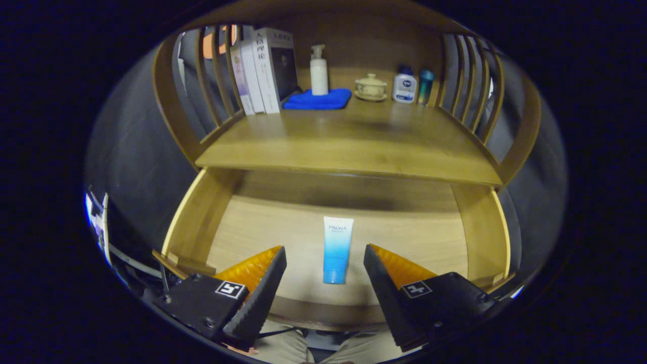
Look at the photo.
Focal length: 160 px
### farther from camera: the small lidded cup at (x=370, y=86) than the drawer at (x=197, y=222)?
yes

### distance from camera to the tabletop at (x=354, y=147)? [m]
0.209

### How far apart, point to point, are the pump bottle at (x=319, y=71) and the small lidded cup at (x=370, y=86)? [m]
0.137

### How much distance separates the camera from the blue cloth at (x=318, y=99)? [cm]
32.2

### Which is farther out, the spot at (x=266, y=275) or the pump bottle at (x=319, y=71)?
pump bottle at (x=319, y=71)

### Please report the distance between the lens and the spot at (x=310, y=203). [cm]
29.2

